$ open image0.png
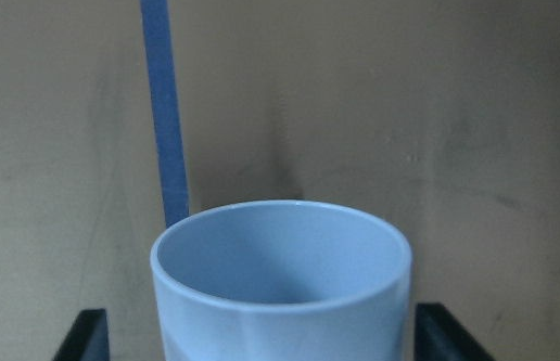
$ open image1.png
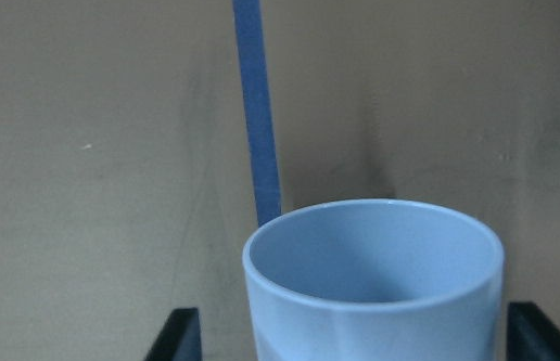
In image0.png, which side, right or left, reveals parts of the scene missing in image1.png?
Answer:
right
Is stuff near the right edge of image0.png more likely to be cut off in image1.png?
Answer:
yes
